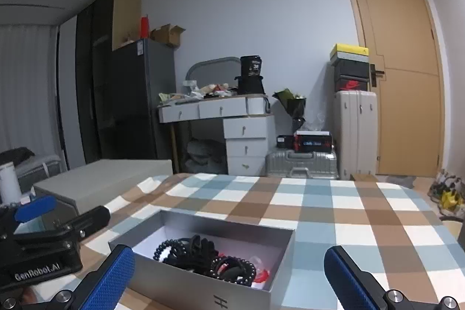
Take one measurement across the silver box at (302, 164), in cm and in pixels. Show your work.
Actual size ≈ 46.8 cm
Endpoints: (265, 162), (337, 166)
Size in pixels = √((337 − 265)² + (166 − 162)²) = 72 px
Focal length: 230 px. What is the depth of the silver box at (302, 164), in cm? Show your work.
Depth = focal length × actual size / size in pixels = 230 × 46.8 / 72 = 149.5 cm
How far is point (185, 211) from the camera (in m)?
0.45
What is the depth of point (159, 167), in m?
0.68
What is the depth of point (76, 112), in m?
2.37
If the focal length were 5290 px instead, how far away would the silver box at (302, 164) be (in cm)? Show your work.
Depth = focal length × actual size / size in pixels = 5290 × 46.8 / 72 = 3438.5 cm
